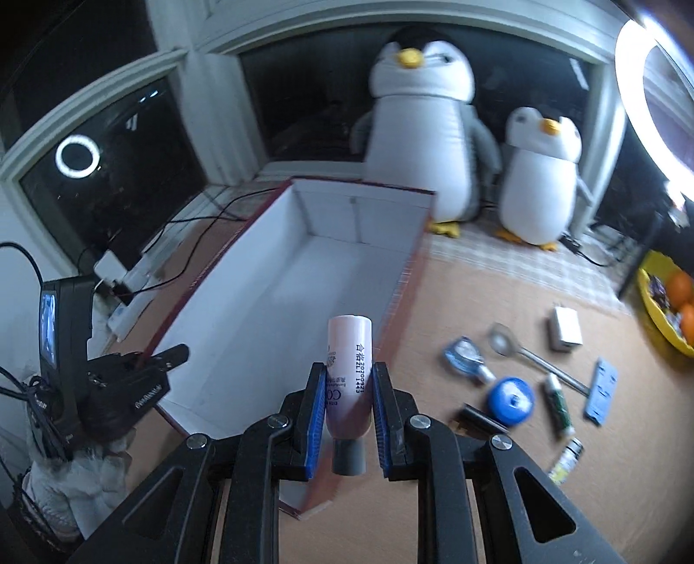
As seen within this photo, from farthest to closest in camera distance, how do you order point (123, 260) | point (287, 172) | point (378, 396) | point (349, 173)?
point (287, 172) > point (349, 173) > point (123, 260) > point (378, 396)

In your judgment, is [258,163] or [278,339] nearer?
[278,339]

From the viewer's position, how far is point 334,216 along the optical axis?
1.172 feet

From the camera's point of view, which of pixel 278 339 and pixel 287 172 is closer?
pixel 278 339

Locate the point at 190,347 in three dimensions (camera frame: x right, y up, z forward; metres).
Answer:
(-0.165, -0.048, 0.243)

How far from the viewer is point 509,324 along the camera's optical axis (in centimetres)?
27.3

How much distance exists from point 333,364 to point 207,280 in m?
0.195

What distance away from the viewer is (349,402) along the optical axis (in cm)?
10.5

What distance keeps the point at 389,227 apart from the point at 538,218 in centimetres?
21.4

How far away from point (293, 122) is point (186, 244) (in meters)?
0.334

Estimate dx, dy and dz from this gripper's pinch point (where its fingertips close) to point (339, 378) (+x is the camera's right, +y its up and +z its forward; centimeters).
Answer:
(-0.5, 0.5, -2.2)

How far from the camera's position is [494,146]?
0.279 m

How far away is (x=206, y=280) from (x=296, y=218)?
168 millimetres

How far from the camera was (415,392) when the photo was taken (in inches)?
9.70

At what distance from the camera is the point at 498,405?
211 millimetres

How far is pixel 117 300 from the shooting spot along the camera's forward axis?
1.187 feet

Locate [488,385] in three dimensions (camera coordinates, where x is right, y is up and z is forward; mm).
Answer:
(143, -85, 237)

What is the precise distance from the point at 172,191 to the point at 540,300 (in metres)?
0.701

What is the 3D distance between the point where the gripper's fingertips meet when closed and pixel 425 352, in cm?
16.3

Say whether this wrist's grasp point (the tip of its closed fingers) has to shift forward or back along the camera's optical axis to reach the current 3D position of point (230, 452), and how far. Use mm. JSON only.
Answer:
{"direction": "back", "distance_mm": 62}

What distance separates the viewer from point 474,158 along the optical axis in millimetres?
302

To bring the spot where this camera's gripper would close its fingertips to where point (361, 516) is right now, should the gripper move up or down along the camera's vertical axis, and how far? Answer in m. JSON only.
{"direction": "down", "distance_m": 0.154}

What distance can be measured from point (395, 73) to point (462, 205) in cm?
20.3

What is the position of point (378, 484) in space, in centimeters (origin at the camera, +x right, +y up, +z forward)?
(2.7, -16.4, 19.9)

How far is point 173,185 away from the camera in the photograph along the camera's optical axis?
455 mm

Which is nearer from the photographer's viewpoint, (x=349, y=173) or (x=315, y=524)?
(x=315, y=524)

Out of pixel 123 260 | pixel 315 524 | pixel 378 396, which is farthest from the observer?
pixel 123 260
